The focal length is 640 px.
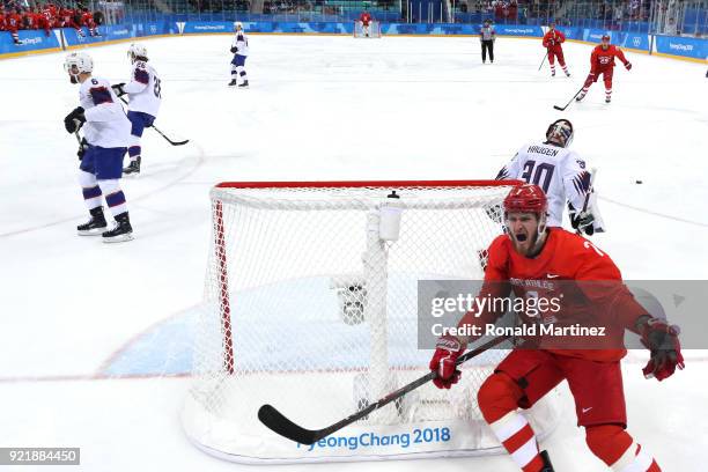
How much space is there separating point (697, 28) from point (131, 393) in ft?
64.5

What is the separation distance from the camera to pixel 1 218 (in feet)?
18.0

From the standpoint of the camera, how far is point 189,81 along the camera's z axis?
44.6 ft

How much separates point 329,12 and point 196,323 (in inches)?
1130

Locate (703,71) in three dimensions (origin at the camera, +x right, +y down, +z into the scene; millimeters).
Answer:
(8521, -4014, 15656)

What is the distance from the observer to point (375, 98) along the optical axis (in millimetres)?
11664

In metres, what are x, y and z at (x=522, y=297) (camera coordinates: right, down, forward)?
(0.59, 0.22, 2.26)

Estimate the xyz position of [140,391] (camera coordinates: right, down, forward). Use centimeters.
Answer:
(-97, 71, 292)

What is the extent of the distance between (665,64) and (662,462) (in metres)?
17.3

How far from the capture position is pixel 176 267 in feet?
14.4

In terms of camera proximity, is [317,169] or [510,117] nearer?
[317,169]

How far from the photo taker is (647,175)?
261 inches

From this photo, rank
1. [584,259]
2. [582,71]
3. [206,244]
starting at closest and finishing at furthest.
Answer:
[584,259], [206,244], [582,71]

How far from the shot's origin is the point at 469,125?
9242 millimetres

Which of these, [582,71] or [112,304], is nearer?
[112,304]

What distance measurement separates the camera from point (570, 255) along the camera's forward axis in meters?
2.10

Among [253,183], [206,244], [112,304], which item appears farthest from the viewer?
[206,244]

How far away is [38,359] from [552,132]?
9.68 feet

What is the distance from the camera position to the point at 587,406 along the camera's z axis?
205 cm

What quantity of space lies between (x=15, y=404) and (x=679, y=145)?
7.80 meters

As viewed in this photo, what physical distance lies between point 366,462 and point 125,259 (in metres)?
2.77

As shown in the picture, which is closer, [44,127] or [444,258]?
[444,258]

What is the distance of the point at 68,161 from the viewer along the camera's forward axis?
733 cm
